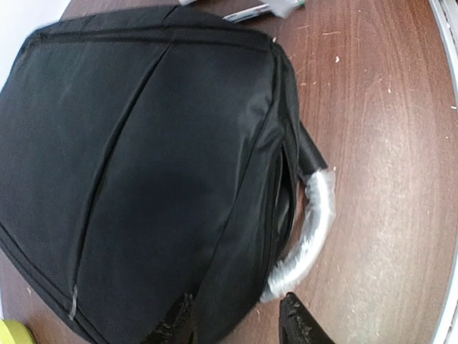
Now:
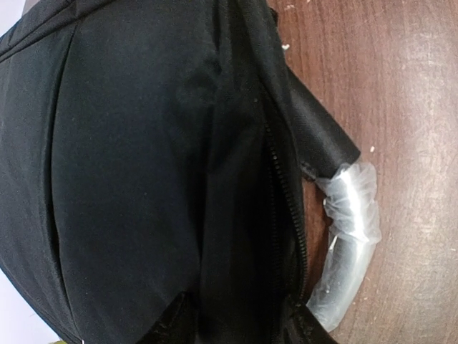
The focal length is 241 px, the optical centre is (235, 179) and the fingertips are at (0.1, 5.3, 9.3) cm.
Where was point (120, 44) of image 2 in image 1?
[207, 72]
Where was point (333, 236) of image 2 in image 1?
[308, 210]
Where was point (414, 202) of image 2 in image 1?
[357, 201]
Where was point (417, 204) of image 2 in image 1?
[358, 202]
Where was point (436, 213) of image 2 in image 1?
[370, 209]
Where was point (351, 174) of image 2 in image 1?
[322, 174]
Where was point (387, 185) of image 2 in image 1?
[341, 190]
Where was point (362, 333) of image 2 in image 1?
[322, 292]
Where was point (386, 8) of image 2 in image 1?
[356, 95]
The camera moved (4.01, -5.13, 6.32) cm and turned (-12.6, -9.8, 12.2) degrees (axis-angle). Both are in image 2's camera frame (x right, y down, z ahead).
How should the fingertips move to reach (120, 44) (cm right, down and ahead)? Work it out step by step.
Same point in image 1: (207, 72)
Lens distortion: too large to triangulate
Estimated depth ≈ 10.1 cm
Right of the camera ≈ -5.9 cm
Down from the camera ≈ -6.9 cm
From the fingertips = (right, down, depth) - fingertips = (-5.9, -6.9, 10.1) - (0.1, 5.3, 9.3) = (-6.0, -12.2, 0.8) cm
Between the fingers? no
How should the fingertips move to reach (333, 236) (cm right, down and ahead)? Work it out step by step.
Same point in image 1: (308, 210)
Lens distortion: significant, but it mostly cancels in the depth
Without the rotation = (308, 210) rotated by (12.6, 9.8, -12.2) degrees = (356, 135)
Disparity in y = 135 - 236 = -101 px
Pixels from centre = 135 - 179 = -44 px
Depth = (focal length · move down - pixels from centre · move ahead) / disparity = (241 · (-5.13) - (-44) · 6.32) / (-101) = (-1236.33 - (-278.08)) / (-101) = -958.25 / (-101) = 9.5 cm
Right of the camera ≈ 4.2 cm
Down from the camera ≈ 2.5 cm
From the fingertips = (right, down, depth) - fingertips = (4.2, 2.5, 9.5) - (0.1, 5.3, 9.3) = (4.1, -2.8, 0.2) cm
Between the fingers? no
